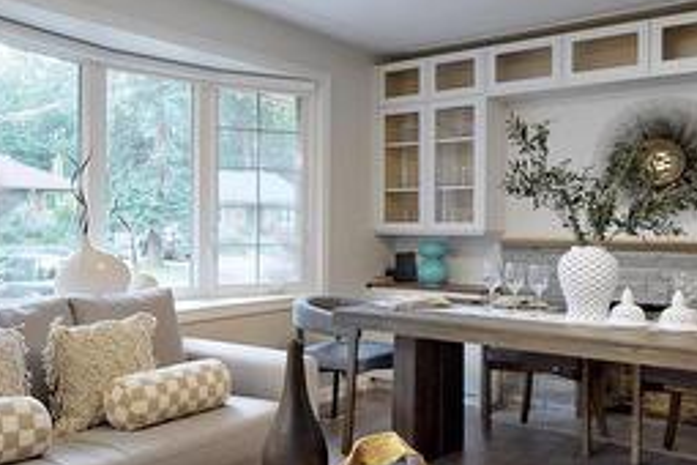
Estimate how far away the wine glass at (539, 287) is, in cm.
341.8
